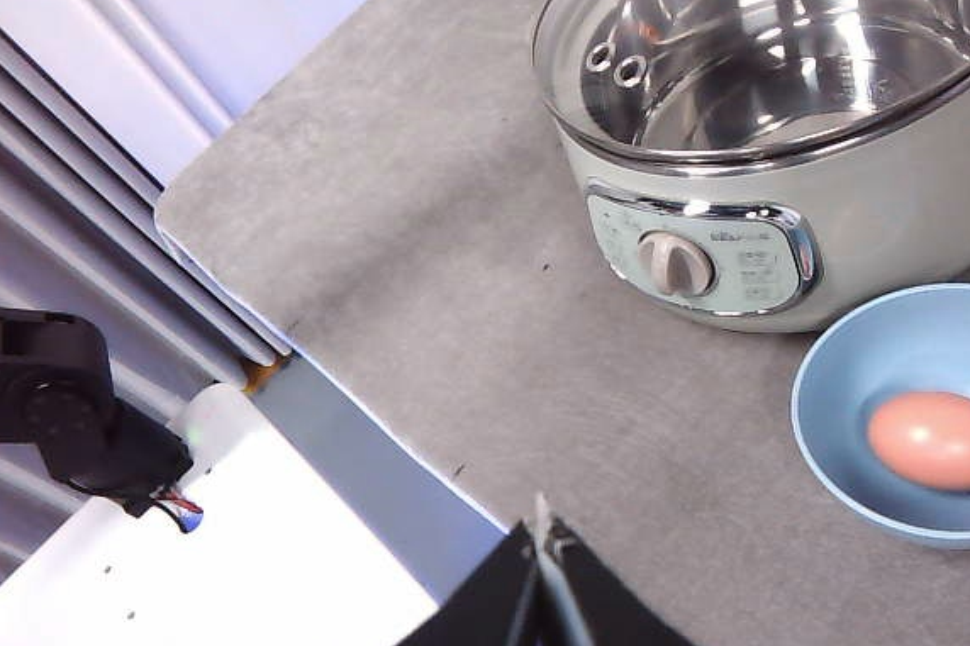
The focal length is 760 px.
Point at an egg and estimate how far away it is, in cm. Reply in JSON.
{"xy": [943, 441], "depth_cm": 32.4}
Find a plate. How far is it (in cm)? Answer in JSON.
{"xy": [833, 409], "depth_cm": 35.7}
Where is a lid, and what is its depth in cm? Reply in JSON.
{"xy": [784, 70], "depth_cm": 45.8}
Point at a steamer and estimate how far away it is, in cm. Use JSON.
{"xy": [784, 239], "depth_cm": 32.9}
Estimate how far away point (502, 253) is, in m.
0.542
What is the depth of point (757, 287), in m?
0.356
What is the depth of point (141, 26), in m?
1.235
